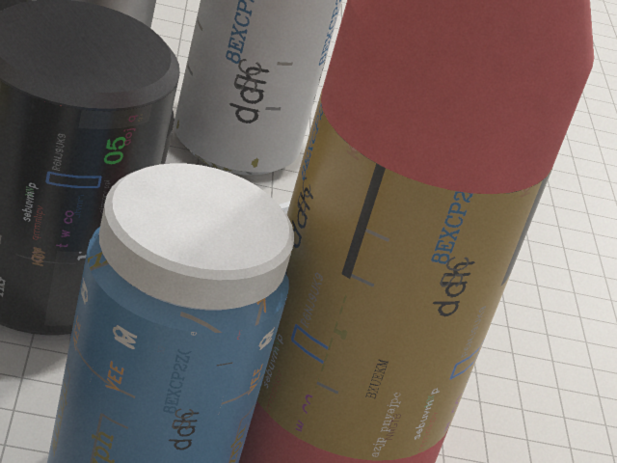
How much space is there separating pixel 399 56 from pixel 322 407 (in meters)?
0.13

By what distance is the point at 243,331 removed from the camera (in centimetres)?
43.3

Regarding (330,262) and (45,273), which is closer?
(330,262)

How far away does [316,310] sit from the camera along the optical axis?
1.512 ft

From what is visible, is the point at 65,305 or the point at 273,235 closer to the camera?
the point at 273,235

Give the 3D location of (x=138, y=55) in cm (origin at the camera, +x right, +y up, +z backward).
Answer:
(-6.2, 6.4, -52.7)

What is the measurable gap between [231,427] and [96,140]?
115 millimetres

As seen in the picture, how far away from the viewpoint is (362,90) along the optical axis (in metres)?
0.42

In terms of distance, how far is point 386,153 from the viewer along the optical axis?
1.389 feet

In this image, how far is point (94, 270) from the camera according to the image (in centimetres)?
43.7

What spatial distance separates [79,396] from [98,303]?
3.8cm

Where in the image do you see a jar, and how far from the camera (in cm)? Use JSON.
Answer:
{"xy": [174, 319], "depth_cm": 42.6}

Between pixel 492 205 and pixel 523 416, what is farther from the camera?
pixel 523 416

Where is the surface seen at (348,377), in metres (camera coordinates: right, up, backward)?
(0.013, -0.047, -0.467)

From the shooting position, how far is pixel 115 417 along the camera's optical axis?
1.473 ft

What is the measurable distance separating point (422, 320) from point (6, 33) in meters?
0.19

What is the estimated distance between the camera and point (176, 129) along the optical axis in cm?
68.7

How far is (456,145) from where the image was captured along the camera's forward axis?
41.5 centimetres
